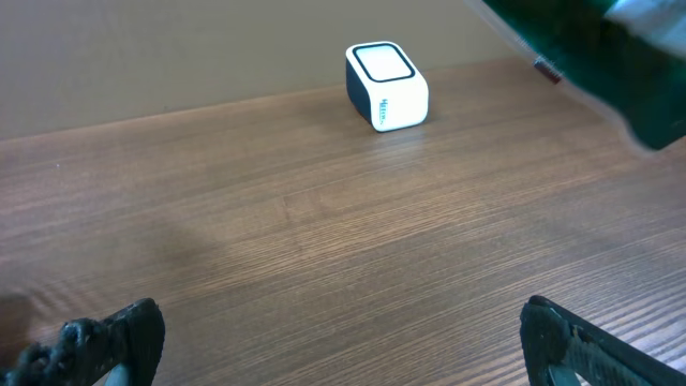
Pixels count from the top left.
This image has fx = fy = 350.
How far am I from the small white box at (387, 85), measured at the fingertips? The gap from the gripper tips to the small white box at (387, 85) is around 16.2 inches.
